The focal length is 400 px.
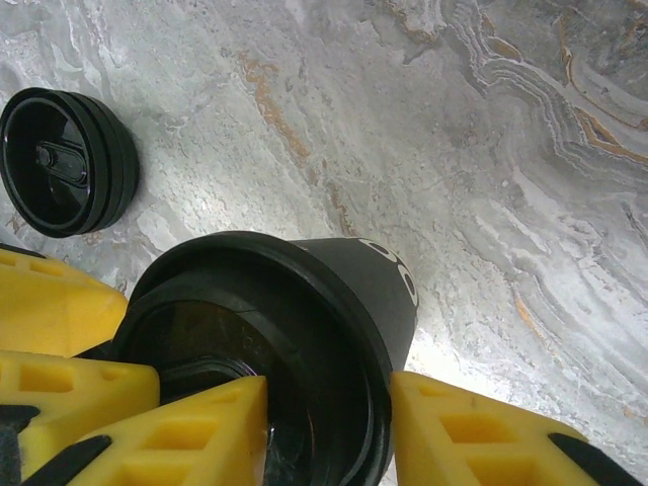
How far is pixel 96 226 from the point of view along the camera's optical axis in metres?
0.249

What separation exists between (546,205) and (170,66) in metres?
0.225

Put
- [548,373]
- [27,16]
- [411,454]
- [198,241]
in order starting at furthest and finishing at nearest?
[27,16] → [548,373] → [198,241] → [411,454]

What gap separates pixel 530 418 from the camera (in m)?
0.068

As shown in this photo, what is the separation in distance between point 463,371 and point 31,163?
29.7 centimetres

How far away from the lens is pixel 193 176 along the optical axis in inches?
9.72

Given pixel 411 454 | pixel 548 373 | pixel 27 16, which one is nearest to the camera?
pixel 411 454

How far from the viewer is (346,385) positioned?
0.301ft

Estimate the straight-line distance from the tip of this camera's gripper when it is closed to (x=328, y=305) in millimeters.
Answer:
21

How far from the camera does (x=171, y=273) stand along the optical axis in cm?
11.4

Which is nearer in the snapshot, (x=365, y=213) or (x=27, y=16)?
(x=365, y=213)

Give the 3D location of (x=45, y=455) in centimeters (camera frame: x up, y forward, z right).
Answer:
(-3.9, 7.2, -5.1)

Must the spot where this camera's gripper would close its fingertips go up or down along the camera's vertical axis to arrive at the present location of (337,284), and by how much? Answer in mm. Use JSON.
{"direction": "up", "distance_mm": 25}

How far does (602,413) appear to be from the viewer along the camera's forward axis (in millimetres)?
171

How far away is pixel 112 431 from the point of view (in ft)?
0.215

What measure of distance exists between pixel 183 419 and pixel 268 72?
19.2cm

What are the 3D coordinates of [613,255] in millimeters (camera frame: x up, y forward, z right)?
(-5, 162, 119)

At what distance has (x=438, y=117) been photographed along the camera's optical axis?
0.600 ft

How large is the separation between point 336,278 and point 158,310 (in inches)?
1.84

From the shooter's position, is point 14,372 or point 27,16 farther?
point 27,16

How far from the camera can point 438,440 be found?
0.062 meters

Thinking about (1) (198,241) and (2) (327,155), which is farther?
(2) (327,155)

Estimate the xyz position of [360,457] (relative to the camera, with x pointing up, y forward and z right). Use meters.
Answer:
(-0.052, 0.095, 0.009)

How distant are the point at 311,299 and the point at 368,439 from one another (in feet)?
0.119

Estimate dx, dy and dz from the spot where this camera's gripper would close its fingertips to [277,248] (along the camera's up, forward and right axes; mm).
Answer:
(34, 8, -13)

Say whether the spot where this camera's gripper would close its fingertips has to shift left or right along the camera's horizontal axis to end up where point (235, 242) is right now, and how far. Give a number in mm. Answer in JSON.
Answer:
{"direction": "left", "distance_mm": 25}

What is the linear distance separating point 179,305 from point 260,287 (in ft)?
0.071
